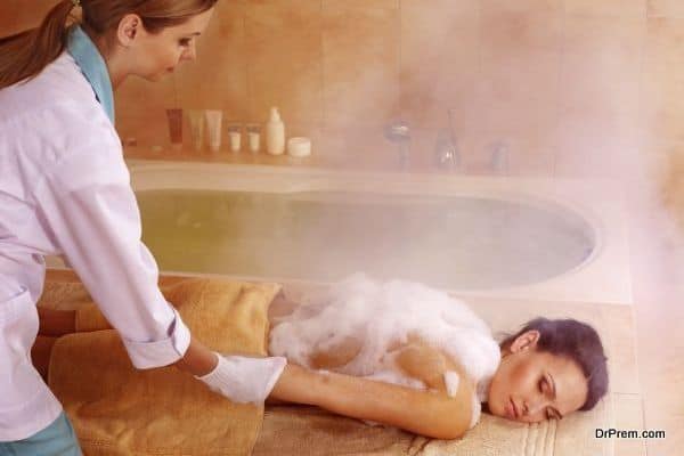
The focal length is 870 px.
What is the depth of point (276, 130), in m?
3.211
